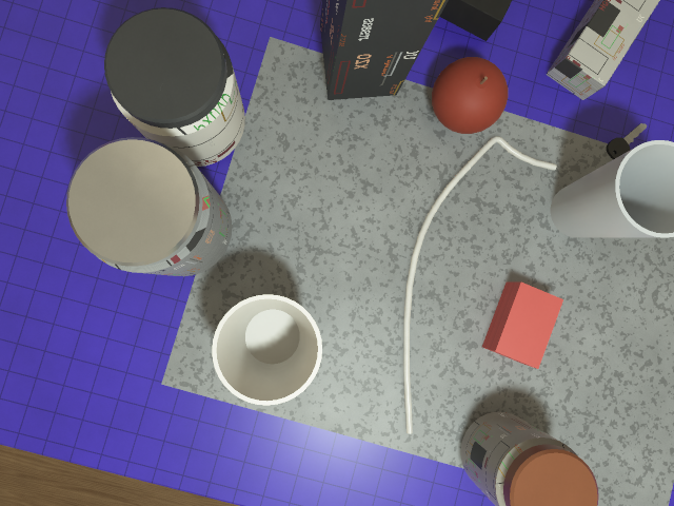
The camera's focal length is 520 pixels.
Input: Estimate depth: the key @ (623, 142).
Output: Maybe 49.1 centimetres.
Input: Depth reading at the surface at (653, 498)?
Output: I'd estimate 47.5 centimetres.
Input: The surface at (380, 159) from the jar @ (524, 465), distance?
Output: About 27.1 centimetres, straight-line.
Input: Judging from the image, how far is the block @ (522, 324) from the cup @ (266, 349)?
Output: Approximately 21.8 centimetres.
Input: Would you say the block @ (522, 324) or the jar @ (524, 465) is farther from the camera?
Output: I'd go with the block.
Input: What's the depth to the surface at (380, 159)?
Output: The surface at (380, 159) sits about 47.3 centimetres away.
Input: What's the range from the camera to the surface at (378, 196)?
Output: The depth is 47.1 centimetres.
